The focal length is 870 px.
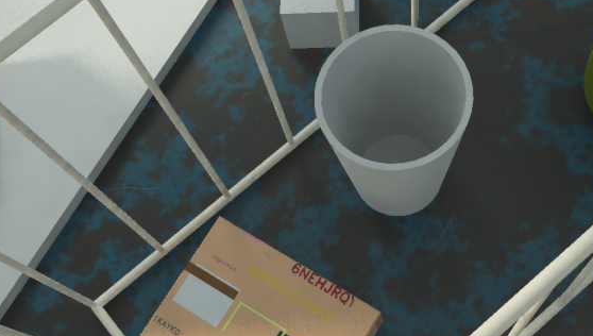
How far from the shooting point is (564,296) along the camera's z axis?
0.405m

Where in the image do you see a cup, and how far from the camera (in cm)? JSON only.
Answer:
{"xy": [394, 113], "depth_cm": 45.0}

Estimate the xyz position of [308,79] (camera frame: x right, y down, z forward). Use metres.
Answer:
(0.007, -0.050, 0.495)

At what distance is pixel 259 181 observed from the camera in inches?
18.81

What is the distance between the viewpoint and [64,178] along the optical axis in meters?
0.483

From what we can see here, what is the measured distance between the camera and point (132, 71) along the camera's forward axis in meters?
0.500

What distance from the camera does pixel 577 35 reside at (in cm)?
48.2

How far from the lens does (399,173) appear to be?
0.367m

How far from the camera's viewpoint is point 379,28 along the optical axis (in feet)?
1.261

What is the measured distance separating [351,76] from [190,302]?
13.7cm

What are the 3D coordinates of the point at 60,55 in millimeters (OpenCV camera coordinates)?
(-136, -65, 510)

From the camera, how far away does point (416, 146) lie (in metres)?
0.468
